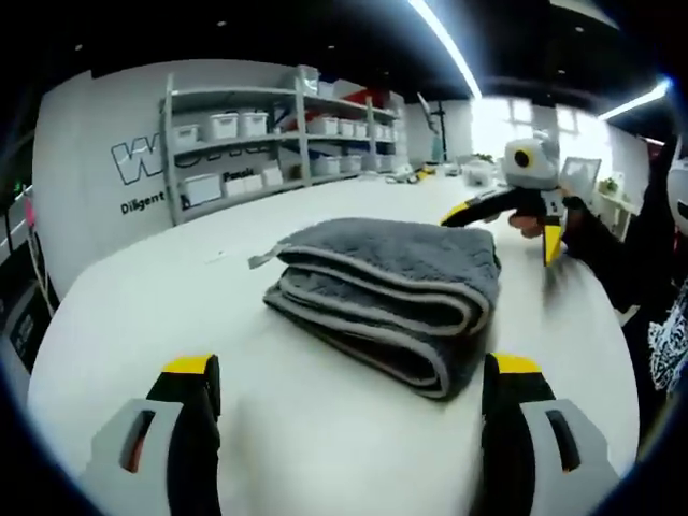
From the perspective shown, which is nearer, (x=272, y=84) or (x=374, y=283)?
(x=374, y=283)

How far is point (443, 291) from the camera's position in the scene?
13.7cm

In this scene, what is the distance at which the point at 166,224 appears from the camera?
193.4 centimetres

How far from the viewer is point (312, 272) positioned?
0.200m

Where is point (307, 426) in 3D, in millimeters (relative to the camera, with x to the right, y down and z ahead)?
(-25, 105, 111)

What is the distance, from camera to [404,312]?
15.2 centimetres

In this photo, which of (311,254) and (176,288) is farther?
(176,288)

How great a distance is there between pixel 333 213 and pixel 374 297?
46.6cm

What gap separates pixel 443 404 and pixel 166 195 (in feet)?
9.135

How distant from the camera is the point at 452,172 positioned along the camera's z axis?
1.534 m

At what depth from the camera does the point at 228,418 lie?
0.110 metres

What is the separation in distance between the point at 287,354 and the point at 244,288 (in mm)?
139

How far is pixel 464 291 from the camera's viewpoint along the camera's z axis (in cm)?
12.9

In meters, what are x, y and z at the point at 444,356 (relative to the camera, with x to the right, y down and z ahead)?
(0.062, 0.064, 0.128)

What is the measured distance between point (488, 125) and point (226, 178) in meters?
6.037

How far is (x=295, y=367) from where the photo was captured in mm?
158

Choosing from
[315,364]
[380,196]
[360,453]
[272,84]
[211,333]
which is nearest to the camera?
[360,453]
